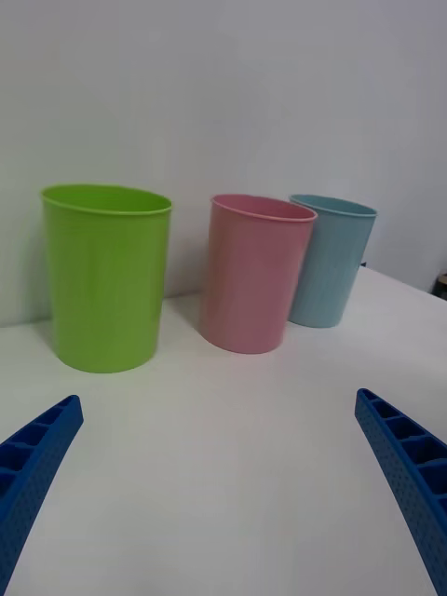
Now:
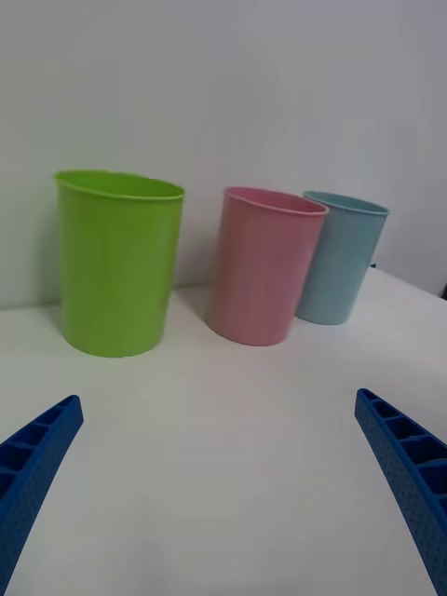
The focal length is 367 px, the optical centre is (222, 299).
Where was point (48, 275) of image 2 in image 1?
[38, 291]
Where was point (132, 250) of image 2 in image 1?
[122, 265]
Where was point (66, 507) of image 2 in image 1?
[64, 533]
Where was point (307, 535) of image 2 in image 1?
[310, 547]
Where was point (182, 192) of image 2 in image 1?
[169, 204]
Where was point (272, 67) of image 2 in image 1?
[254, 74]
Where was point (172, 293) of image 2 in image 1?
[164, 303]
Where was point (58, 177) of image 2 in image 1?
[43, 193]
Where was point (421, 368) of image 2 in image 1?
[415, 368]
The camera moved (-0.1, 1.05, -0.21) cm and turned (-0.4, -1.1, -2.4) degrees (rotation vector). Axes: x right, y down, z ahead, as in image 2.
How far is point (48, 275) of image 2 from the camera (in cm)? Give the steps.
Same point in image 1: (38, 291)
Lens distortion: small
Without the rotation = (38, 291) rotated by (0.4, 1.1, 2.4) degrees = (47, 281)
Parallax in y = 281 - 275 = 6 px, too small to triangulate
Estimated depth: about 57.9 cm
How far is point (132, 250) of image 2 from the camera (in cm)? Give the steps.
Same point in image 1: (122, 265)
Lens distortion: small
Without the rotation = (122, 265) rotated by (0.4, 1.1, 2.4) degrees = (131, 259)
Parallax in y = 259 - 250 = 9 px, too small to triangulate
Estimated depth: about 44.0 cm
